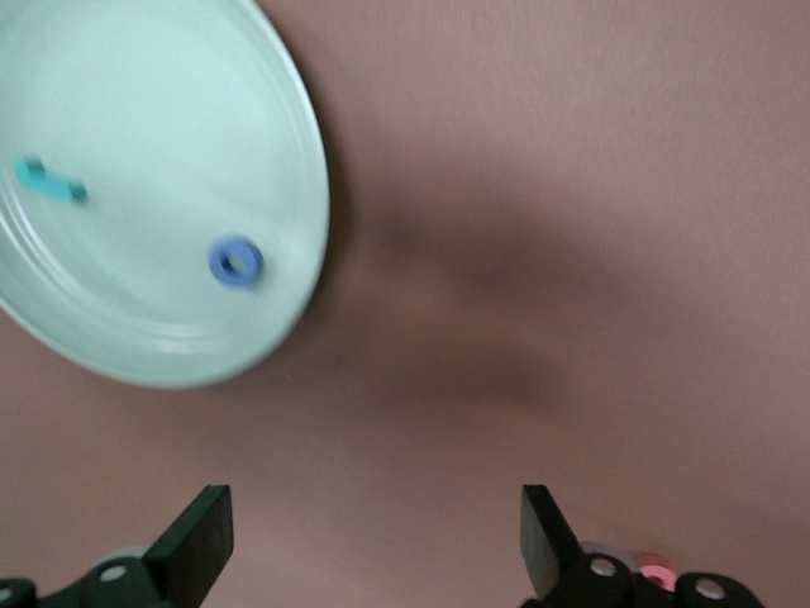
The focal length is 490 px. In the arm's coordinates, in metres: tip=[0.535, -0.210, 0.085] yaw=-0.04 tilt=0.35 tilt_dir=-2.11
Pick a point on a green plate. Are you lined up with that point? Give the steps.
Green plate: pixel (153, 329)
Where the gripper would land: (419, 363)
Offset right in the picture ≈ -0.137 m
Offset up in the picture ≈ 0.017 m
Picture right, in the arm's axes = (cos(yaw), sin(yaw)) = (cos(-0.04), sin(-0.04)) = (0.999, -0.040)
Picture up, in the arm's axes = (-sin(yaw), cos(yaw)) = (0.040, 0.999)
Move = offset right * picture right + offset up * picture up = -0.137 * (0.999, -0.040) + 0.017 * (0.040, 0.999) = (-0.136, 0.022) m
Goal = tip + move = (0.535, -0.210) + (-0.136, 0.022) = (0.399, -0.188) m
Length of the move = sqrt((-0.136)^2 + 0.022^2) = 0.138 m
Lined up (within 0.02 m)? 0.138 >= 0.02, so no
